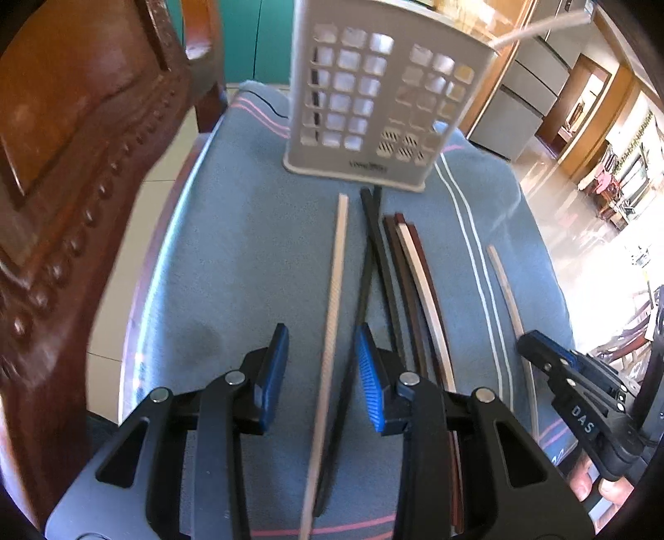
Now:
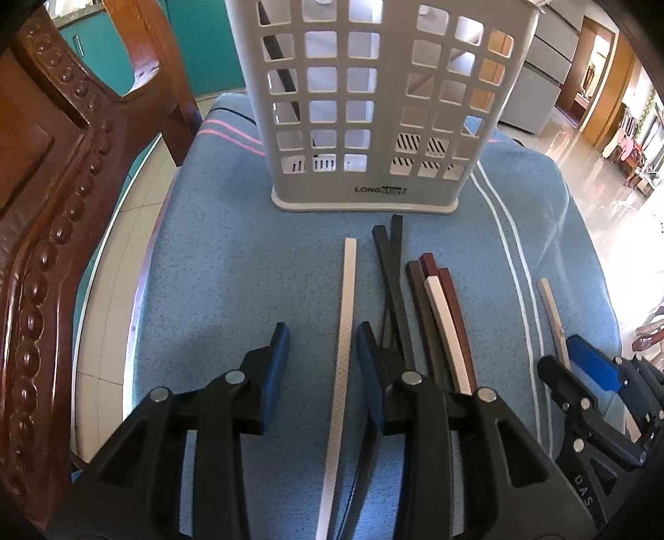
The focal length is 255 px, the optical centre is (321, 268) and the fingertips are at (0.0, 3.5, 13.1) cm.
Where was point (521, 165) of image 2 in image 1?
[480, 166]
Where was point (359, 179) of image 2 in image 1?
[353, 156]
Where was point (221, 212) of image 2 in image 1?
[241, 170]
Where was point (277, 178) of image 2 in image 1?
[293, 146]
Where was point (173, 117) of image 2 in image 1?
[210, 93]
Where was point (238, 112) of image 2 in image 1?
[260, 96]
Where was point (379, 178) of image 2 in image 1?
[368, 156]
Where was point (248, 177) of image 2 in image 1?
[265, 145]
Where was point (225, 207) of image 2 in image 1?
[244, 167]
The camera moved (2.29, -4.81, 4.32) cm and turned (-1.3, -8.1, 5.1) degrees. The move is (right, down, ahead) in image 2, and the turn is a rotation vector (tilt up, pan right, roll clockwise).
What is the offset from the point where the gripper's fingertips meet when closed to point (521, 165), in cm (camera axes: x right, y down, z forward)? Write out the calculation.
In image 1: (480, 166)
Lens distortion: too large to triangulate
Depth by eye ≈ 16.8 cm
Right of the camera ≈ 18.7 cm
Down from the camera ≈ -9.6 cm
From the fingertips = (right, down, depth) − fingertips = (18.7, -9.6, 16.8) − (0.0, 3.5, 13.1) = (18.7, -13.1, 3.7) cm
Between the fingers? no
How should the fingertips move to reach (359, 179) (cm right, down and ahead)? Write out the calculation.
In image 1: (353, 156)
Lens distortion: too large to triangulate
Depth by eye ≈ 14.6 cm
Right of the camera ≈ 2.3 cm
Down from the camera ≈ -5.4 cm
From the fingertips = (right, down, depth) − fingertips = (2.3, -5.4, 14.6) − (0.0, 3.5, 13.1) = (2.3, -8.9, 1.5) cm
Between the fingers? no
